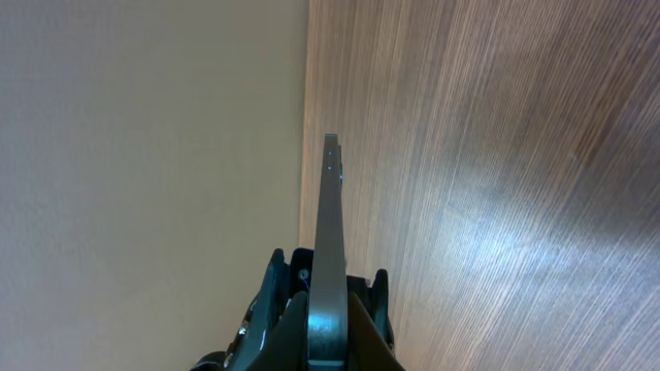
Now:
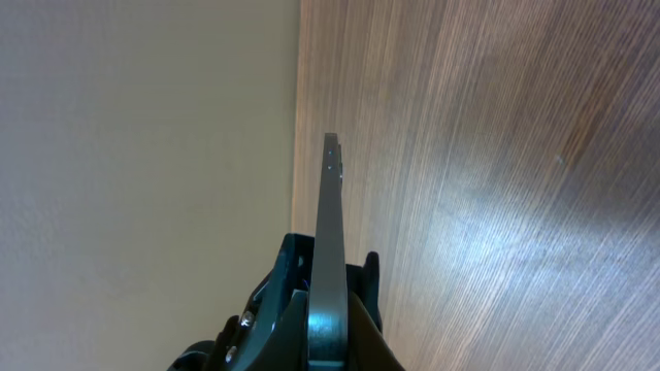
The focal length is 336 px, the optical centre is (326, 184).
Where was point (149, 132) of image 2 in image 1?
[159, 131]
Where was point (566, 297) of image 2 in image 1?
[580, 297]
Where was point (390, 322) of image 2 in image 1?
[399, 321]
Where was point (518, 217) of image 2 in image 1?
[530, 216]
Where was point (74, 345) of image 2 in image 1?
[86, 342]
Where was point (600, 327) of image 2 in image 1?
[616, 327]
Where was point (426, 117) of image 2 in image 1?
[436, 115]
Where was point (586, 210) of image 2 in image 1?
[601, 209]
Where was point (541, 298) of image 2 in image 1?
[554, 298]
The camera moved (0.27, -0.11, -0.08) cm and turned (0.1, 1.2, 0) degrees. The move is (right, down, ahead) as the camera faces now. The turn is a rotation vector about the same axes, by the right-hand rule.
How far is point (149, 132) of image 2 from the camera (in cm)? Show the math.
Match in image 1: (159, 131)
Lens distortion: small
Without the rotation = (159, 131) rotated by (-0.1, -1.2, 0) degrees = (150, 131)
Shift in x = 150 − 149 = 1 px, too small to triangulate
Depth by eye ≈ 43.2 cm
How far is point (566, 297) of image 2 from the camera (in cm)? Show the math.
Match in image 1: (580, 297)
Lens distortion: small
Without the rotation = (580, 297) rotated by (-0.1, -1.2, 0) degrees = (569, 296)
Shift in x = 569 − 566 = 3 px, too small to triangulate
Depth by eye ≈ 31.4 cm
